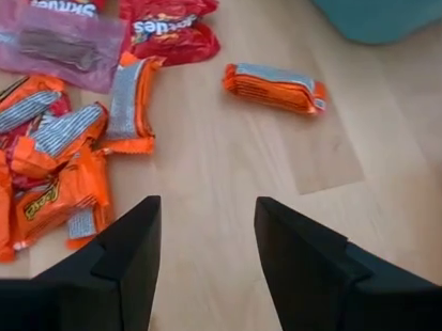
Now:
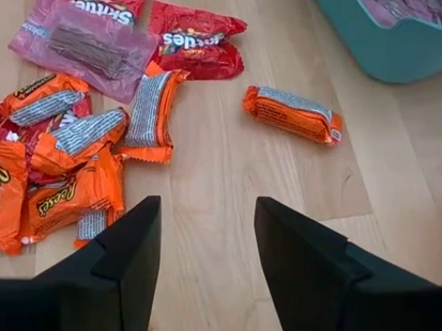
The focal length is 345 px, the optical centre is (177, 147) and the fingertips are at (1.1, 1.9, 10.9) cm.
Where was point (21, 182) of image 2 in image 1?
[6, 188]
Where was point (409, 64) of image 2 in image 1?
[388, 22]
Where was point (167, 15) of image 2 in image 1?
[136, 3]
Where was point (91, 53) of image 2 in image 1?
[61, 50]
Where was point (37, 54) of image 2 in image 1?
[7, 61]
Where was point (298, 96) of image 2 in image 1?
[278, 69]
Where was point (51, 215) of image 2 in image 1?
[39, 218]
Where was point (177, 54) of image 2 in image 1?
[150, 42]
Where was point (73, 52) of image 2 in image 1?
[42, 52]
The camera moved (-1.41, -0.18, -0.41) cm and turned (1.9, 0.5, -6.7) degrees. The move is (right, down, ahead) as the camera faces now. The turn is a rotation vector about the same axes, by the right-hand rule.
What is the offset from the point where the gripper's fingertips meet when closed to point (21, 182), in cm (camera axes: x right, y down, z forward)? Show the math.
In image 1: (6, 188)
Lens distortion: small
With the camera's turn undone = (6, 188) rotated by (-1.9, -0.5, 6.7) degrees = (-3, 179)
Parallax in x = -3 − 21 = -24 px
Pixels from centre = -3 − 177 = -180 px
Depth = (focal length × move right − pixels from centre × move ahead) ÷ parallax = (345 × (-1.41) − (-180) × (-0.41)) ÷ (-24) = (-486.45 − 73.8) ÷ (-24) = -560.25 ÷ (-24) = 23.3 cm
Right of the camera = (x − centre x) × depth ÷ focal length = (21 − 177) × 23.3 ÷ 345 = -10.5 cm
Down from the camera = (y − centre y) × depth ÷ focal length = (182 − 147) × 23.3 ÷ 345 = 2.4 cm
From the fingertips = (right, down, depth) − fingertips = (-10.5, 2.4, 23.3) − (1.1, 1.9, 10.9) = (-11.6, 0.5, 12.4) cm
Between the fingers? no
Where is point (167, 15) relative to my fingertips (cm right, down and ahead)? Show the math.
In image 1: (136, 3)
Lens distortion: small
With the camera's turn undone = (136, 3) rotated by (-1.9, -0.5, 6.7) degrees = (150, 12)
Parallax in x = 150 − 167 = -17 px
Pixels from centre = 150 − 177 = -27 px
Depth = (focal length × move right − pixels from centre × move ahead) ÷ parallax = (345 × (-1.41) − (-27) × (-0.41)) ÷ (-17) = (-486.45 − 11.07) ÷ (-17) = -497.52 ÷ (-17) = 29.3 cm
Right of the camera = (x − centre x) × depth ÷ focal length = (167 − 177) × 29.3 ÷ 345 = -0.8 cm
Down from the camera = (y − centre y) × depth ÷ focal length = (15 − 147) × 29.3 ÷ 345 = -11.2 cm
From the fingertips = (right, down, depth) − fingertips = (-0.8, -11.2, 29.3) − (1.1, 1.9, 10.9) = (-1.9, -13.1, 18.4) cm
Between the fingers? no
